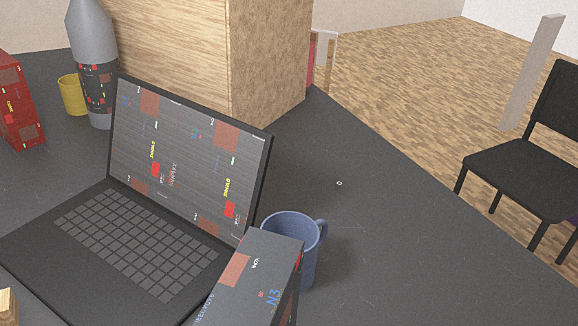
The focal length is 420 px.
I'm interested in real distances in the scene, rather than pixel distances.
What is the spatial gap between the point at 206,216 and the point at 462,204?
48.0 centimetres

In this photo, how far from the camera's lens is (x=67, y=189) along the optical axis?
0.764m

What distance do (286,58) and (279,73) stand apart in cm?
3.9

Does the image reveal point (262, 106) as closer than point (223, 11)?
No

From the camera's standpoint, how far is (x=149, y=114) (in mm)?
687

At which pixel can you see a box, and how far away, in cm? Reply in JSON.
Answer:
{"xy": [8, 98], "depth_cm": 79.0}

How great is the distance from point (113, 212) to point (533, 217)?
2.196 meters

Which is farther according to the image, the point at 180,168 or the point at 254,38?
the point at 254,38

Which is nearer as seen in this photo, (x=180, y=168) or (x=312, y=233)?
(x=312, y=233)

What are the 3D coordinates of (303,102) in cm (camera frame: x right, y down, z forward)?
(3.7, -15.9, 109.1)

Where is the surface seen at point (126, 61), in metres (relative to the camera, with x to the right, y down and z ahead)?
(-0.372, -0.231, 0.947)

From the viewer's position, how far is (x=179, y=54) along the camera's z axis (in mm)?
838

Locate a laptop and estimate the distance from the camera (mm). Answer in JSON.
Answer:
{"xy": [145, 218], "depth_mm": 697}

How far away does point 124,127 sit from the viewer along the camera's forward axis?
28.61 inches

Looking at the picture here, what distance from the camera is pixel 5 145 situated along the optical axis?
864mm

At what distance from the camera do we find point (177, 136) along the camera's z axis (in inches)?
26.16

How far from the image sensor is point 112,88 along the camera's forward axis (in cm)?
88.9

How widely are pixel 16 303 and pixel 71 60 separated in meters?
0.868

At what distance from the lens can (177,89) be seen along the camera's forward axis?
2.929ft
